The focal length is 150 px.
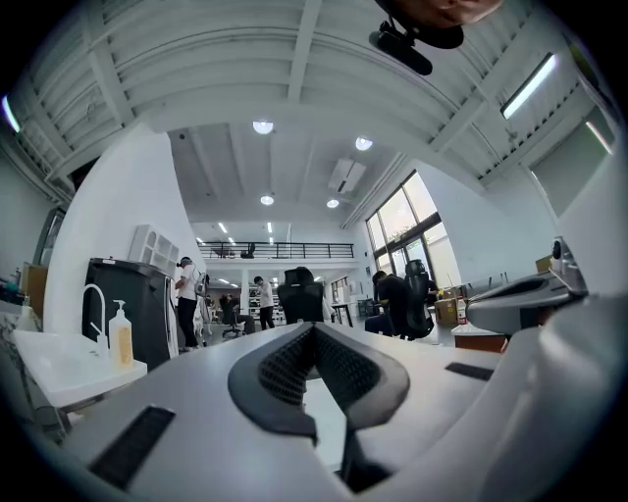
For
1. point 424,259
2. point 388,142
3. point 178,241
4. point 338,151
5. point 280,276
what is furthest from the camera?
point 280,276

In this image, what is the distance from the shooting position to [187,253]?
2.922 meters

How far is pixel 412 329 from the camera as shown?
1.270 meters

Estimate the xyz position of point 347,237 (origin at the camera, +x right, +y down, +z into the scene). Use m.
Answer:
(1.796, -0.680, 7.525)

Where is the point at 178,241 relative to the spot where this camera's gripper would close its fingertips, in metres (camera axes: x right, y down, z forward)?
(-2.843, -0.247, 2.372)

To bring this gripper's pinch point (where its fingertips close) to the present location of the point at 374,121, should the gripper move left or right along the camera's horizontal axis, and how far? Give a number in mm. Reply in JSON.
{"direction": "right", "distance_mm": 641}

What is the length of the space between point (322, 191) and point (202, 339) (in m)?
6.779

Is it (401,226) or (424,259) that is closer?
(424,259)

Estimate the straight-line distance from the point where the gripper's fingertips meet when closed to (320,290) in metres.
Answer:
1.445

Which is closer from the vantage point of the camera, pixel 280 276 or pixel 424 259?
pixel 424 259

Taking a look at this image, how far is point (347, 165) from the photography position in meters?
4.679

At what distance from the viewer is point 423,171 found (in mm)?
3418

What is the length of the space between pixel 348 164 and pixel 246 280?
19.382 feet

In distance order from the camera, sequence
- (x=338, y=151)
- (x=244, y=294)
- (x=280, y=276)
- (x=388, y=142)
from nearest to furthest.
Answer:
(x=388, y=142) < (x=338, y=151) < (x=244, y=294) < (x=280, y=276)

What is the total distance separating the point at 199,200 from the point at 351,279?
317.39 inches

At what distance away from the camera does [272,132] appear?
395.9 cm

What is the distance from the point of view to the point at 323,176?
18.777 feet

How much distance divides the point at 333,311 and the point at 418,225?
13.776ft

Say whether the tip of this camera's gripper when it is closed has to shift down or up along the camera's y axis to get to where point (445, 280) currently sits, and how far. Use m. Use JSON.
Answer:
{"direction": "down", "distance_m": 0.750}

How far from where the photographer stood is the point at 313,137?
4194 millimetres

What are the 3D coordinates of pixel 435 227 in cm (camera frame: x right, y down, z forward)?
(351.4, -66.2, 354.3)

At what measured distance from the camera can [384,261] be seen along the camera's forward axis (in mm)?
5615

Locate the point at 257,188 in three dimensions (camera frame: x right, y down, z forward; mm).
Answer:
(-2465, -2771, 6089)

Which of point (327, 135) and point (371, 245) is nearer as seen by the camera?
point (327, 135)

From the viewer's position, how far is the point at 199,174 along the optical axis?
4594 mm

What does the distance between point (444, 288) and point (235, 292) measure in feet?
24.834

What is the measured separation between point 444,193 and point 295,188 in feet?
17.811
